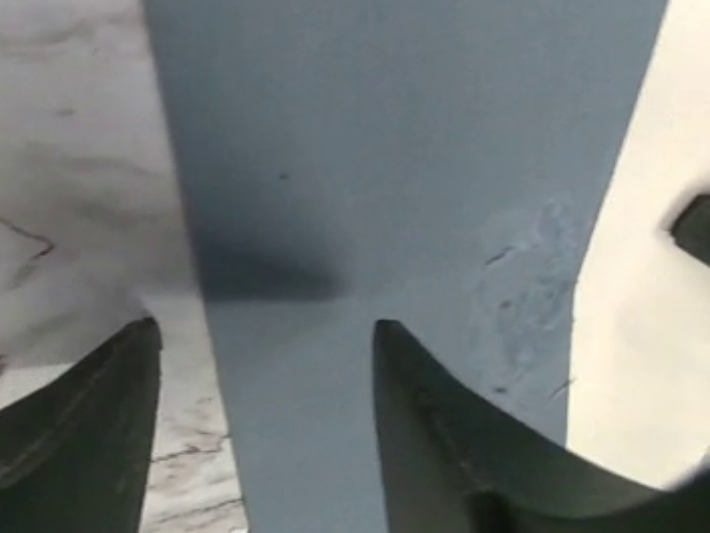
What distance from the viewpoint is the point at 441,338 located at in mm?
183

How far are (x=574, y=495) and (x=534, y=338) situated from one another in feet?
0.42

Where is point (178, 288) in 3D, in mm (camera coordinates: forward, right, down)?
(145, -33, 4)

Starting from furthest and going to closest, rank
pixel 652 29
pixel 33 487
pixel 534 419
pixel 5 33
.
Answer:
pixel 534 419 > pixel 652 29 > pixel 5 33 > pixel 33 487

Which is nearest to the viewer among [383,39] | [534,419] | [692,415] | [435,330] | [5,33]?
[5,33]

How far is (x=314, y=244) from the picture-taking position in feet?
0.50

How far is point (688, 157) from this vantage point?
176 millimetres

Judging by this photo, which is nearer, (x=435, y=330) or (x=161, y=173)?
(x=161, y=173)

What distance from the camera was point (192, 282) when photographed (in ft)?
0.48

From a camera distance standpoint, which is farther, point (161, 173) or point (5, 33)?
point (161, 173)

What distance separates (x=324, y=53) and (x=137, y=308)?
0.06m

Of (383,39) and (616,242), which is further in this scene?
(616,242)

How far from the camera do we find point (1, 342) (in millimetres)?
138

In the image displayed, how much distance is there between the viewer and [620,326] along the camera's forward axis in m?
0.21

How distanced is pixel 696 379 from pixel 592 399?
0.04 metres

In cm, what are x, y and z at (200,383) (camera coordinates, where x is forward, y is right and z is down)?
(16.4, -3.2, 2.4)

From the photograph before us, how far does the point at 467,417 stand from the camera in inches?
3.86

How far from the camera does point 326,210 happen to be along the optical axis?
14.7cm

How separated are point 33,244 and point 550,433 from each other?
0.16 metres

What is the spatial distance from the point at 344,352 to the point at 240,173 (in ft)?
0.18

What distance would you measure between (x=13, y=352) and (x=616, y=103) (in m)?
0.12

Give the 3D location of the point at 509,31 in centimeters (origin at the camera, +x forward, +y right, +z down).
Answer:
(13.7, 2.7, -4.1)

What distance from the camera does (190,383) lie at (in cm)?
16.2
